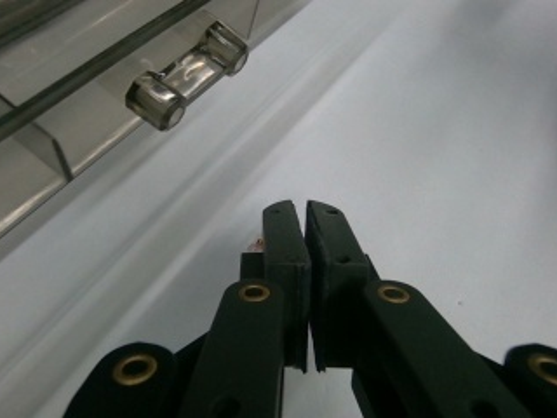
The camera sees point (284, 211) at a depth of 4 in.
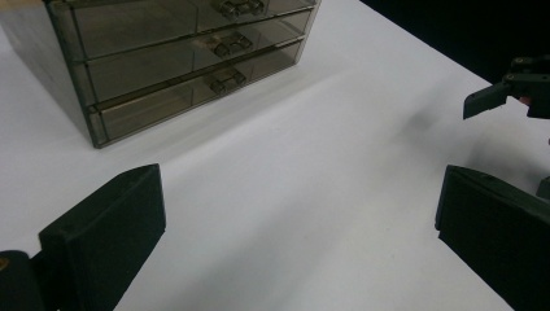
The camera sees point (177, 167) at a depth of 8 in.
